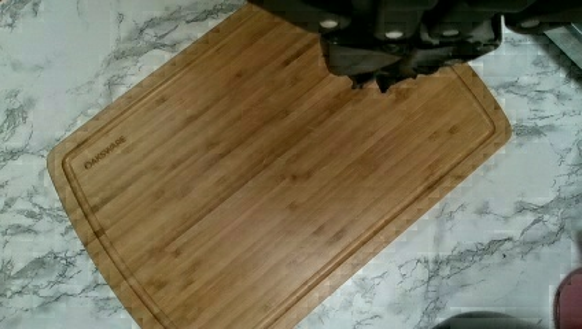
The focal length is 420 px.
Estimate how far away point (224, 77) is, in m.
0.456
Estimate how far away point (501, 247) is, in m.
0.427
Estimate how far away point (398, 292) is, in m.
0.420
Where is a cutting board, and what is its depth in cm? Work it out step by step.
Location: (275, 185)
Endpoints: (191, 45), (359, 269)
Apparent size = √((359 - 191)² + (269 - 45)²) = 280 px
Real size ≈ 29.7 cm
Distance = focal length × real size / apparent size = 420 × 29.7 / 280 = 44.5 cm
